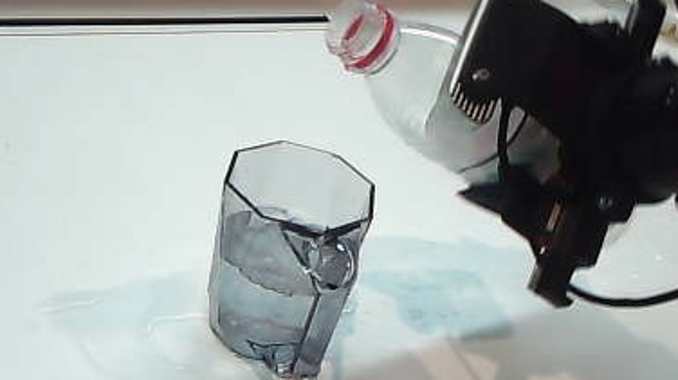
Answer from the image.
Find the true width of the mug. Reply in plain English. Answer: 77 millimetres wide.
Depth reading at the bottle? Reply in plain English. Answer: It's roughly 415 millimetres from the lens.
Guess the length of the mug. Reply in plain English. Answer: That's around 124 millimetres.
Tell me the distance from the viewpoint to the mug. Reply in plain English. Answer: Looks like 401 millimetres.
